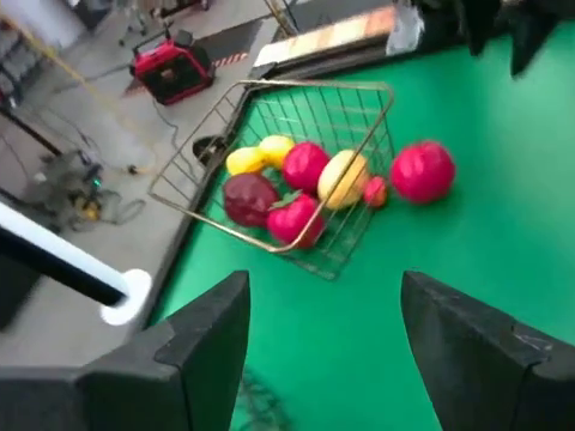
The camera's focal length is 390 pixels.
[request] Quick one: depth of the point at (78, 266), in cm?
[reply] 179.7 cm
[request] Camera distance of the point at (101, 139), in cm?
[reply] 342.9 cm
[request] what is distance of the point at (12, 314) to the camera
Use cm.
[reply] 247.9 cm
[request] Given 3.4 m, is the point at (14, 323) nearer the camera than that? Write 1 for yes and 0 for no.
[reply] 1
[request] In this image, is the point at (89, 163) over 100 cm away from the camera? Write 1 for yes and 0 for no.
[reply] 1
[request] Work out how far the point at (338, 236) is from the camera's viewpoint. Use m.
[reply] 0.488 m
